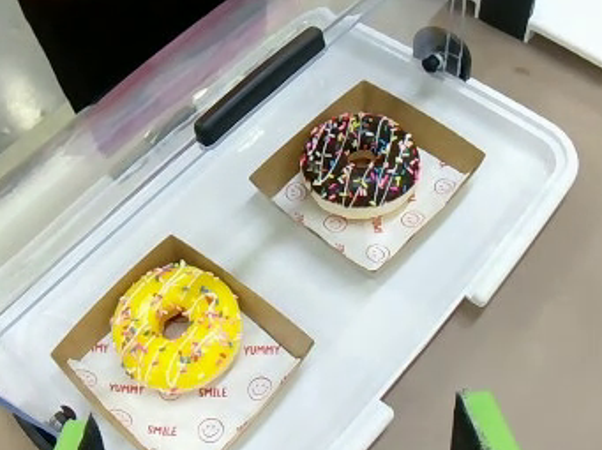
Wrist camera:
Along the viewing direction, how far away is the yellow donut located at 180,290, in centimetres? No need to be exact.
about 45 centimetres
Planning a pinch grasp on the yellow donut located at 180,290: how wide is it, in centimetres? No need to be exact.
about 9 centimetres
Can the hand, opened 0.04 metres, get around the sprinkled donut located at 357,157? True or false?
false
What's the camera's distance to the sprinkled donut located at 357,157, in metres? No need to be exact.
about 0.49 metres
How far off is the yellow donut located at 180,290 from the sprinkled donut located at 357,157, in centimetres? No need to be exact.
about 17 centimetres
